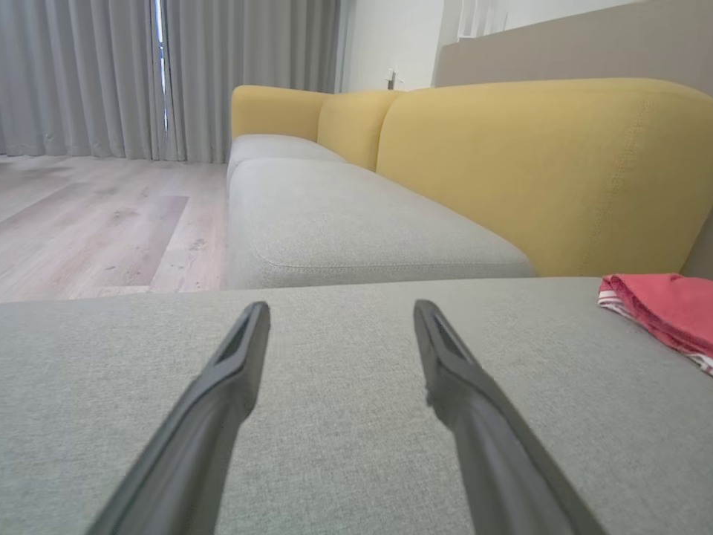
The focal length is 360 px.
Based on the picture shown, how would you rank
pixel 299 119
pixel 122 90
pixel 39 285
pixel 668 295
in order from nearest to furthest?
pixel 668 295 → pixel 39 285 → pixel 299 119 → pixel 122 90

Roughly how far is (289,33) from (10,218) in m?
2.606

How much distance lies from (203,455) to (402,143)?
1.428m

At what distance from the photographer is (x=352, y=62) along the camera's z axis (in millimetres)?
2889

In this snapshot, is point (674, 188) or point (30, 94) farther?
point (30, 94)

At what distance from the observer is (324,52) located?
3.273 metres

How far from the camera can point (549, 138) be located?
2.454 feet

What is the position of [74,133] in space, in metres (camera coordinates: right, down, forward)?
(-2.359, -1.129, 2.905)

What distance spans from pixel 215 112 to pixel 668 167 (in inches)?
131.03

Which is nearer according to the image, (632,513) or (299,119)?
(632,513)

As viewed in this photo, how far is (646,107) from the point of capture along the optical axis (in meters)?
0.614

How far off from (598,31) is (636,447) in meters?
1.158

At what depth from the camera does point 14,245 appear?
1236 mm

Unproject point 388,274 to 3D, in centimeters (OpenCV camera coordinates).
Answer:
(5.1, 1.2, 58.3)

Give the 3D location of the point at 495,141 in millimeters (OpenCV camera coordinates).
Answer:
(332, -303, 896)

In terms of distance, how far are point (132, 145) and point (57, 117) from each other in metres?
0.585

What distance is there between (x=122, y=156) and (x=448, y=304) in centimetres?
359.8

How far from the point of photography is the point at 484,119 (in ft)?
3.091

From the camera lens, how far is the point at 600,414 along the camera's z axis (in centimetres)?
24.1

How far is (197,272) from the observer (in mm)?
1224

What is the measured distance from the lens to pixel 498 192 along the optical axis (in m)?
0.876

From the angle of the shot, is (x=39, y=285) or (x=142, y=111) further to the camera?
(x=142, y=111)

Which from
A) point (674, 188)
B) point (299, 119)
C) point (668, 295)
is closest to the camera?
point (668, 295)
